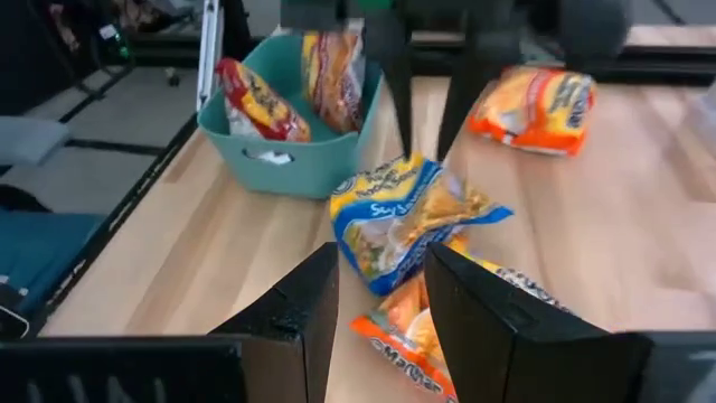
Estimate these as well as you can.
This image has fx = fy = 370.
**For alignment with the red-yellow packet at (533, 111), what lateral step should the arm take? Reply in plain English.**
About 17.6 cm to the right.

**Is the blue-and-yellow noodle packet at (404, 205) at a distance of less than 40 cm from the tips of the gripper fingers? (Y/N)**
Y

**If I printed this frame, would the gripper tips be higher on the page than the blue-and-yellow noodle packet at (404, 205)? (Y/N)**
N.

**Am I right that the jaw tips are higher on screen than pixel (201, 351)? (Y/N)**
Y.

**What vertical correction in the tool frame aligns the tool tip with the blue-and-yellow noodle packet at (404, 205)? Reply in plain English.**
Go 4.6 cm down.

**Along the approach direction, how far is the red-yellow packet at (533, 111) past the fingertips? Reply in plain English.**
Estimated 29.6 cm.

